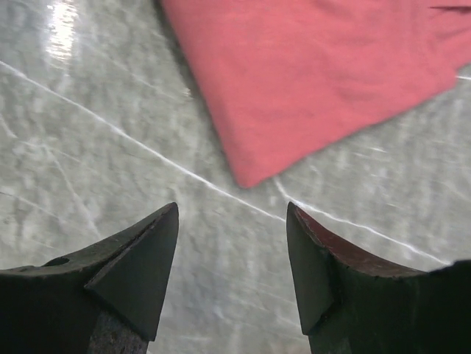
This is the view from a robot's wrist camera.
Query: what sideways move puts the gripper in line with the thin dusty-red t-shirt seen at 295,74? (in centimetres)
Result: Right 4.5cm.
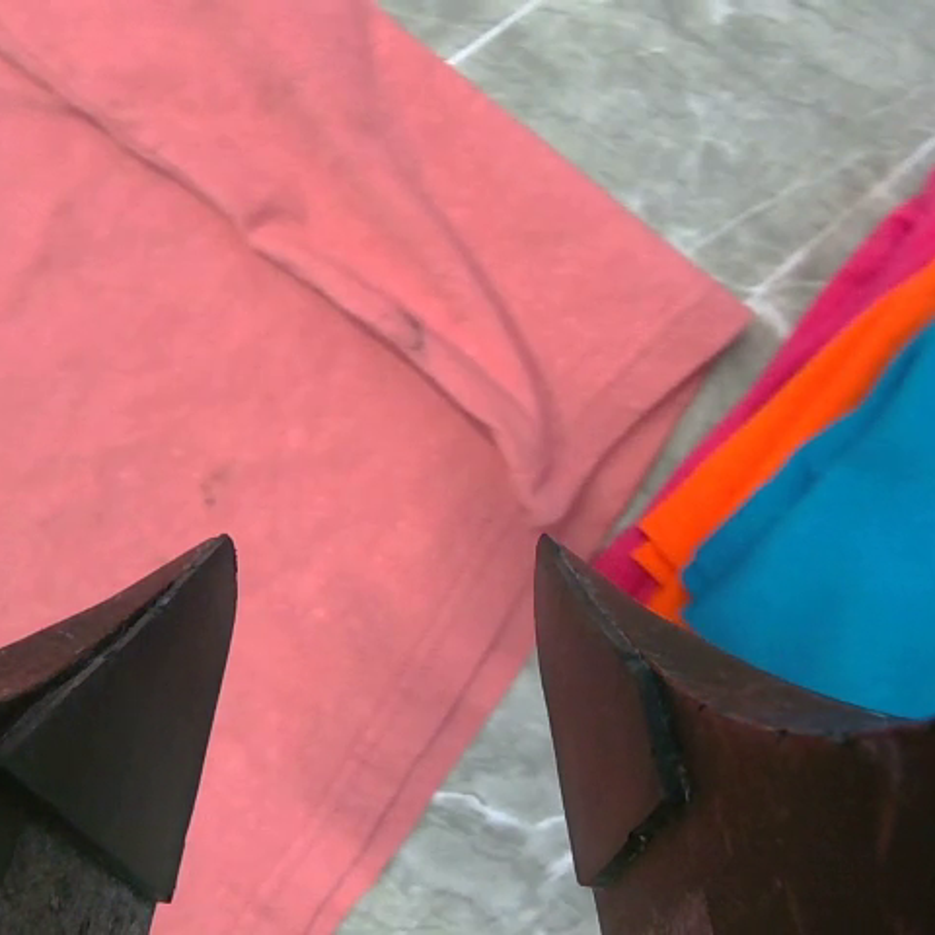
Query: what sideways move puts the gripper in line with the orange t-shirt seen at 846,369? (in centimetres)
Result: Right 13.0cm.
